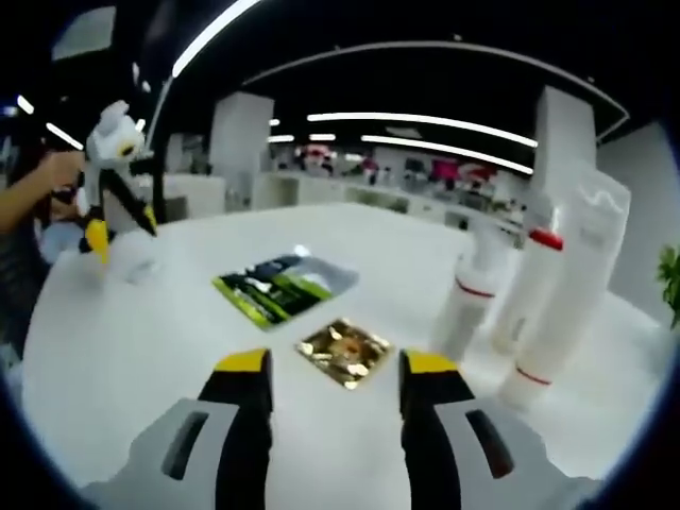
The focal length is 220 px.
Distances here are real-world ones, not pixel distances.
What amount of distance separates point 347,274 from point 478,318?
0.213 metres

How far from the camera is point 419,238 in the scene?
589 mm

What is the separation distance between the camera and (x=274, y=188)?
326.3 cm

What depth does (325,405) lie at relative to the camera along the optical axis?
0.422 feet

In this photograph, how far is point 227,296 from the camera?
0.226 meters

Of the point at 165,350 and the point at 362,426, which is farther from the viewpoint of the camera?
the point at 165,350

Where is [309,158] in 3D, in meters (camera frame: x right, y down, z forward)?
(-0.588, -1.943, 4.301)

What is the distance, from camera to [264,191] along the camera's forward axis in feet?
10.905

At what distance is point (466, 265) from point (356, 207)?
820mm

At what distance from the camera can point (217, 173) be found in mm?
3392

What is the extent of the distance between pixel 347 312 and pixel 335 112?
15.249 feet

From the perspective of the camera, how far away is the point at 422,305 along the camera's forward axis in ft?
0.880

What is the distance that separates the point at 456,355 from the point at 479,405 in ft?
0.336

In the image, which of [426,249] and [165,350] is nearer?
[165,350]

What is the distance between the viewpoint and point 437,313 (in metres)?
0.252

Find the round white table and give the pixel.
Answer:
(129, 351)

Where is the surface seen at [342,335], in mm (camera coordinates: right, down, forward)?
(4, 76, 201)

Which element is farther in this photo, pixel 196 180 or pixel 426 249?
pixel 196 180

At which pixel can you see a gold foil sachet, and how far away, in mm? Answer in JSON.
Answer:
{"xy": [343, 351], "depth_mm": 181}
